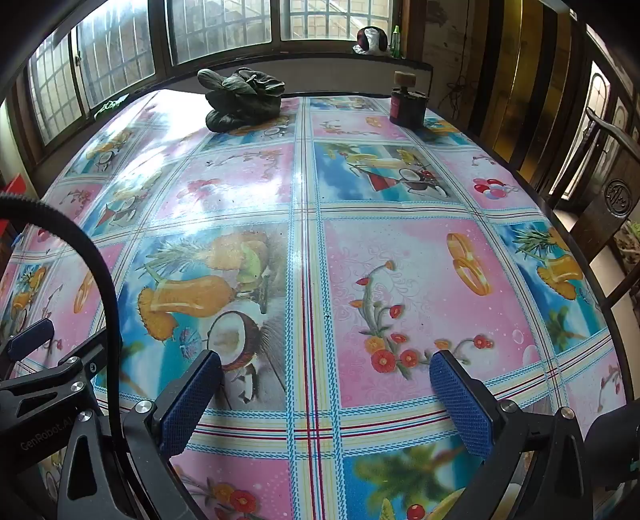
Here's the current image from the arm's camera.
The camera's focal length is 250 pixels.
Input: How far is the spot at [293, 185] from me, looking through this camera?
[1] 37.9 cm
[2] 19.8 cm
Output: [2] 19.8 cm
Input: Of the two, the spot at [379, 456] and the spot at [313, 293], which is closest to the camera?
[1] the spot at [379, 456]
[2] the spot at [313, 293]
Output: [1] the spot at [379, 456]
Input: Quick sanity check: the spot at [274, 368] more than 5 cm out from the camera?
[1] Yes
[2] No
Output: [1] Yes
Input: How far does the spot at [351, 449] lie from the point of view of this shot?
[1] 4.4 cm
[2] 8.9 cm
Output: [2] 8.9 cm
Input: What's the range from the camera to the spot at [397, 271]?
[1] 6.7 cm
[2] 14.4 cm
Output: [2] 14.4 cm
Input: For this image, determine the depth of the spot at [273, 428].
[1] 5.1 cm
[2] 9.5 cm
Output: [2] 9.5 cm
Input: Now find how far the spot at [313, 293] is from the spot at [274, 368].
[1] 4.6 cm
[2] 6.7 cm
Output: [1] 4.6 cm
